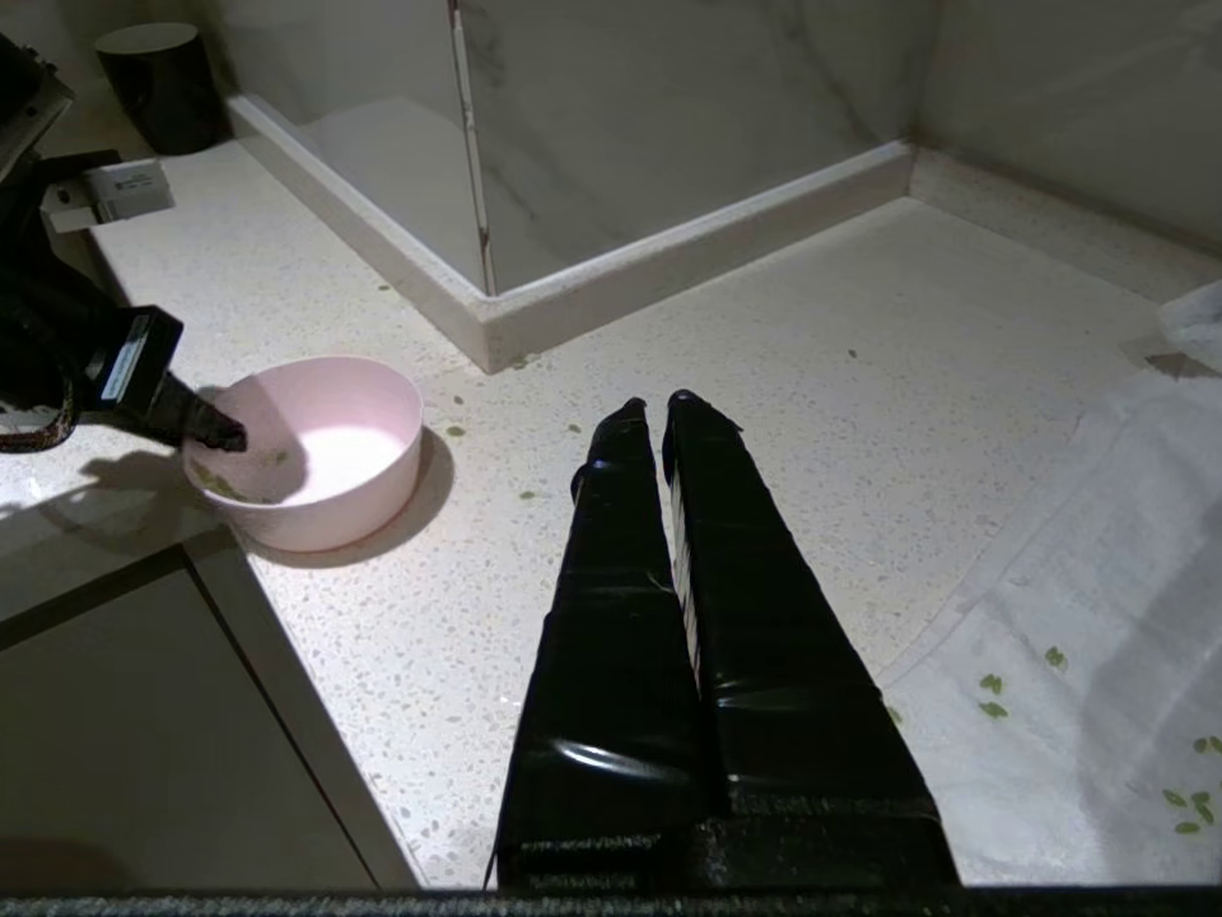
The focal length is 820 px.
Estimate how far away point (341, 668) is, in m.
0.370
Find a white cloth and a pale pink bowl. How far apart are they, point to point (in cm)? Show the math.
White cloth: pixel (1130, 577), depth ≈ 38.9 cm
Pale pink bowl: pixel (350, 390), depth ≈ 47.3 cm
Offset across the image ≈ 40.9 cm
Depth offset = 47.3 − 38.9 = 8.4 cm
Straight-line distance = √(offset across the image² + depth offset²) = √(40.9² + 8.4²) = 41.8 cm
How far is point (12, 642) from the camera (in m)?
0.466
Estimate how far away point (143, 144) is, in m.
0.791
